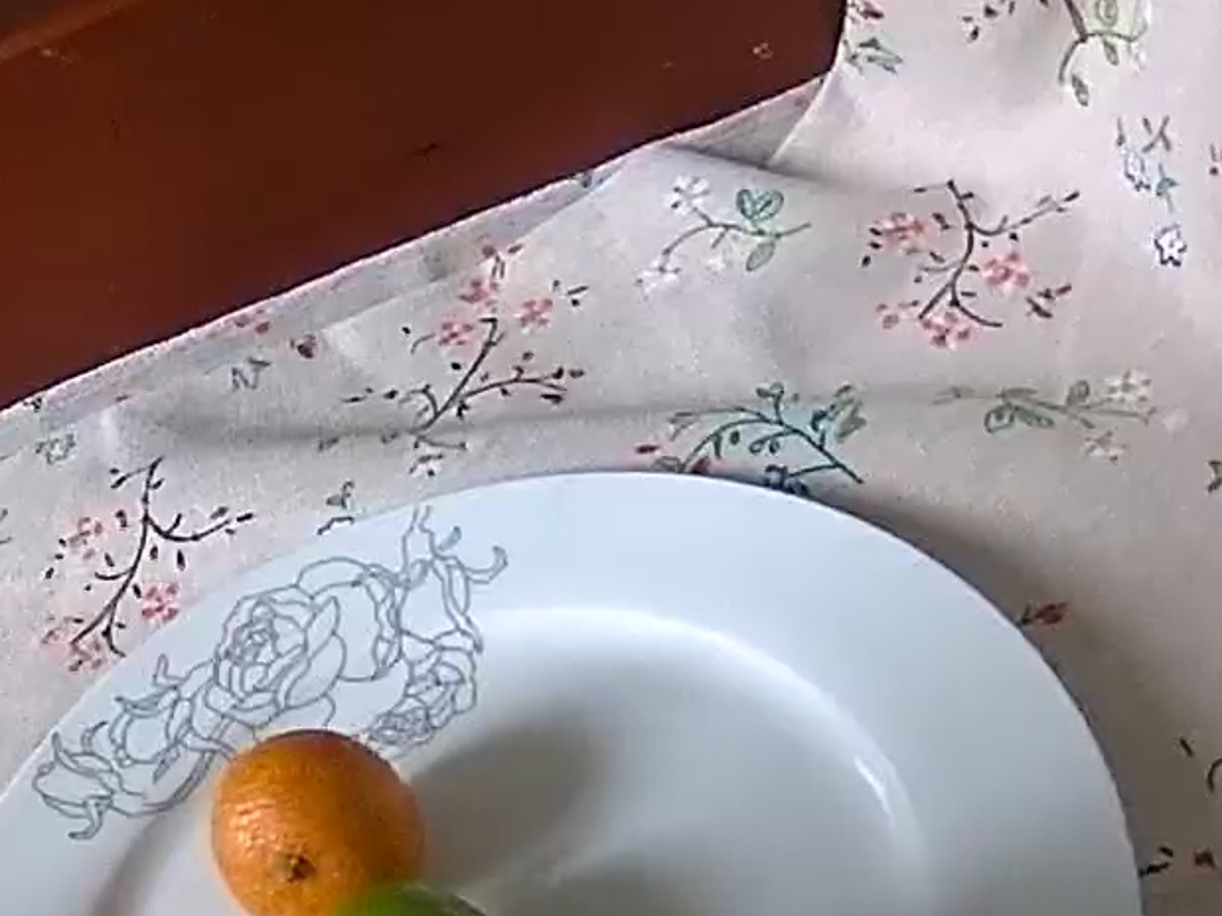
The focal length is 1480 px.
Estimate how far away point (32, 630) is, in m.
0.326
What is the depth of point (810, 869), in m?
0.220
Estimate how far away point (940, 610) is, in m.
0.232
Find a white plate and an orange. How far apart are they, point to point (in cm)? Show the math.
White plate: at (689, 721), depth ≈ 24.7 cm
Orange: at (316, 820), depth ≈ 22.4 cm
Difference across the image ≈ 6.3 cm
Depth difference = 24.7 - 22.4 = 2.3 cm
Distance = √(difference across the image² + depth difference²) = √(6.3² + 2.3²) = 6.7 cm
